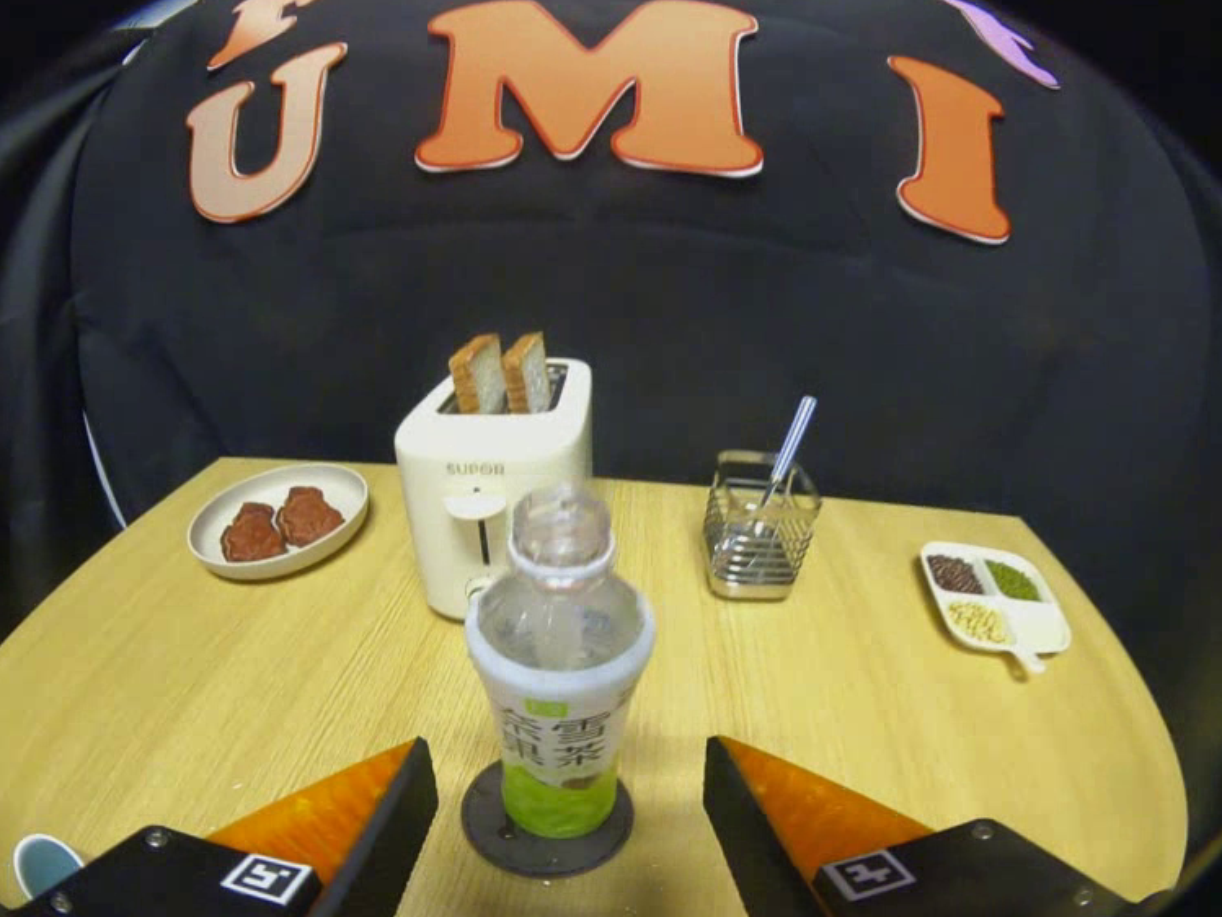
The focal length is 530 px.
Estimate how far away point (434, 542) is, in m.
0.333
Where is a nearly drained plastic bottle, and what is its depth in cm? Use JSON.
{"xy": [558, 669], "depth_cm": 13.5}
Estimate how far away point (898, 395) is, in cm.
48.9
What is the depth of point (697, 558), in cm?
43.9
